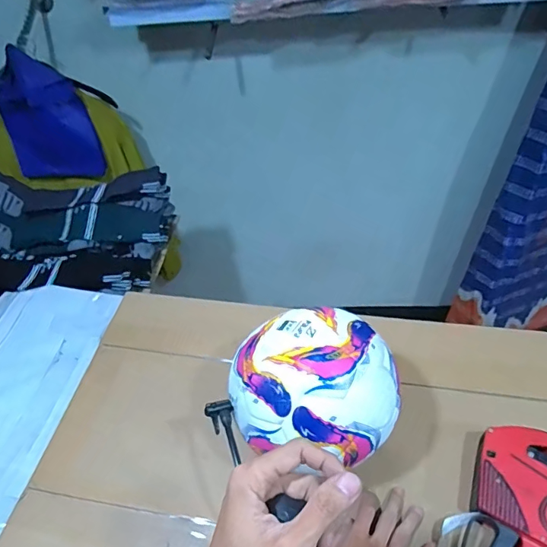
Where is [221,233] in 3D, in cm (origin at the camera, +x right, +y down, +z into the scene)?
(-21.6, -14.2, 196.1)

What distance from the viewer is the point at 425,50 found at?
1553 mm

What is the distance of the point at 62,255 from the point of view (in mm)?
1067

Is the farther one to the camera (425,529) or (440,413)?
(440,413)

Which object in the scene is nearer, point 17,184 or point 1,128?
point 17,184

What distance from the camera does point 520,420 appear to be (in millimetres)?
603

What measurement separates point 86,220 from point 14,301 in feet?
0.986

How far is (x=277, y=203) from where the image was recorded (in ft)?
6.330

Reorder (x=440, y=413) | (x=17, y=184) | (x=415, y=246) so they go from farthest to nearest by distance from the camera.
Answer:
(x=415, y=246), (x=17, y=184), (x=440, y=413)

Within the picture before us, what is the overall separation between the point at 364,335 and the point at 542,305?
1.526 meters

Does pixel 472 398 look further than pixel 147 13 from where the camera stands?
No

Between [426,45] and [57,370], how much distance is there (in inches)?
55.35

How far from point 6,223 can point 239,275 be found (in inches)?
39.97

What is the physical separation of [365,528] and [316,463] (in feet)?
0.917

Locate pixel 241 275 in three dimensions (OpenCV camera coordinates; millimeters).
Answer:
(-138, 29, 2031)

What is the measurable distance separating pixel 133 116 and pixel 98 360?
1137 mm

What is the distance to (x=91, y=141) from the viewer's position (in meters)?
1.514

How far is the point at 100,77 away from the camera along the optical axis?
163.3 cm

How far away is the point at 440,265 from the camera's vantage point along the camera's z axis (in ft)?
6.196

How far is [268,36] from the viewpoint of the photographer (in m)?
1.571

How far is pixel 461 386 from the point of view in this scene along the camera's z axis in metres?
0.645

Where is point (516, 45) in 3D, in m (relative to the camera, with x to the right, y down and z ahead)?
(0.717, -0.642, 1.520)

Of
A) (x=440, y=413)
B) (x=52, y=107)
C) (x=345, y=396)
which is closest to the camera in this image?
(x=345, y=396)
